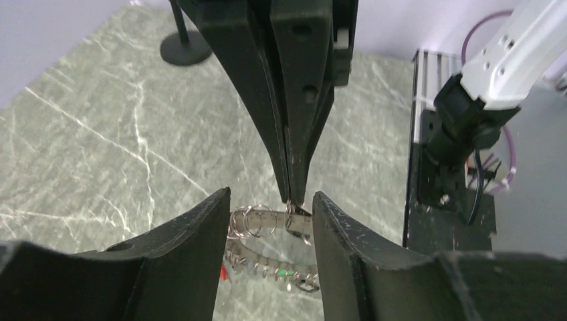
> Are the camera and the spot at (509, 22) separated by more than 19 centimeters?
yes
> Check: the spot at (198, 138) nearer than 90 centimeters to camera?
yes
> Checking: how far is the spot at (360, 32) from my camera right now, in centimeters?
about 64.4 centimeters
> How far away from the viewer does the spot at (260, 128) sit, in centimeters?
about 15.2 centimeters
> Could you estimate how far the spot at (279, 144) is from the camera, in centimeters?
about 15.6 centimeters
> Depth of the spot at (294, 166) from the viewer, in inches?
about 6.4 inches
